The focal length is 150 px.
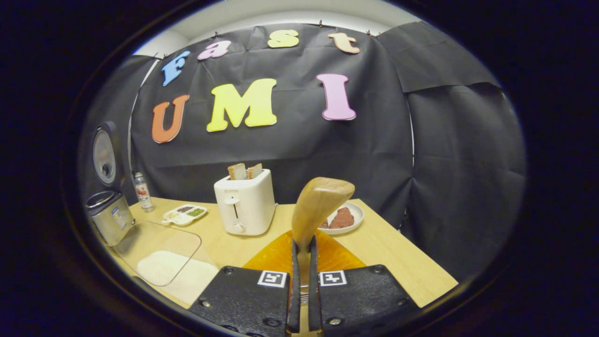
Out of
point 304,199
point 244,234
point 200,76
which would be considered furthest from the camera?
point 200,76

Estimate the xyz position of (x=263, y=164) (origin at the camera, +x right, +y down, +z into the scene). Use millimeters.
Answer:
(-158, -36, 638)

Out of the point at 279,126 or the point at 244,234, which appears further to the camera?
the point at 279,126

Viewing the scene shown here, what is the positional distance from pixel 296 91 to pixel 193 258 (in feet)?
2.577

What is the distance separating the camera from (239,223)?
32.5cm

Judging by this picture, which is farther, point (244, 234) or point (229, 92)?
point (229, 92)

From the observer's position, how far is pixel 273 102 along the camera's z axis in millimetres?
615

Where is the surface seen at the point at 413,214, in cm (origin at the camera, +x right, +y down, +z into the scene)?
(68.6, 28.8, 67.3)

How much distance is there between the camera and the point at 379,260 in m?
0.208

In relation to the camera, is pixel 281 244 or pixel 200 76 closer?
pixel 281 244

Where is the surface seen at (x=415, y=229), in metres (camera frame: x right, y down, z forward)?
(0.708, 0.397, 0.643)

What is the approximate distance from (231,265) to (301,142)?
1.853 ft

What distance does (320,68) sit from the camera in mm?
596

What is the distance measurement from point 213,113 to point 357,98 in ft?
2.332

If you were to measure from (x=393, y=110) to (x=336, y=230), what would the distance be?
0.745 meters

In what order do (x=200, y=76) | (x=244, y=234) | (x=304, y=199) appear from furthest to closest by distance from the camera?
(x=200, y=76) → (x=244, y=234) → (x=304, y=199)

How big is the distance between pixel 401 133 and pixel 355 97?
33.2 cm

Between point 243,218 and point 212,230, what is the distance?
0.453 feet

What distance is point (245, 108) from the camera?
23.99 inches

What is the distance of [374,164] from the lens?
0.680m

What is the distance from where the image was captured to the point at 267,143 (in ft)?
2.069

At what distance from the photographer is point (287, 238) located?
12.0 cm

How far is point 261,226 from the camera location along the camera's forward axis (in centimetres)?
34.6
